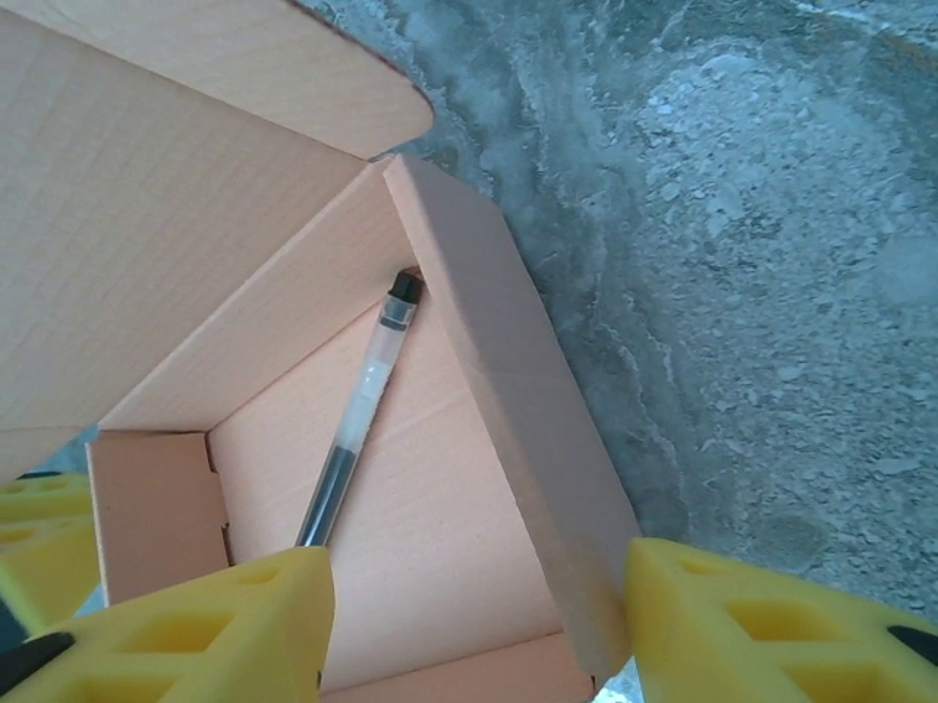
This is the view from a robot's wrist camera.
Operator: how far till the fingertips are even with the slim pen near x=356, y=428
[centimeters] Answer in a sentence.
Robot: Along where the gripper points, the separation between its tips and the slim pen near x=356, y=428 is 7.2 centimeters.
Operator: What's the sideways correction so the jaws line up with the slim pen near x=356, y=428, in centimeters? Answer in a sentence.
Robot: The side-to-side move that centers the gripper on the slim pen near x=356, y=428 is 3.4 centimeters left.
